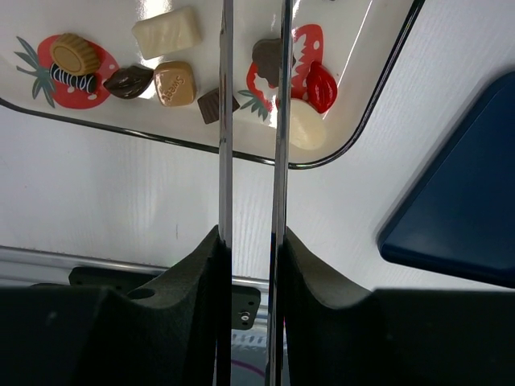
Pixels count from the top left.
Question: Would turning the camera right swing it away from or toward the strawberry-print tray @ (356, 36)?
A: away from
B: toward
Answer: B

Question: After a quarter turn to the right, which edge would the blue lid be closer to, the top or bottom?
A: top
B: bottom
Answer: B

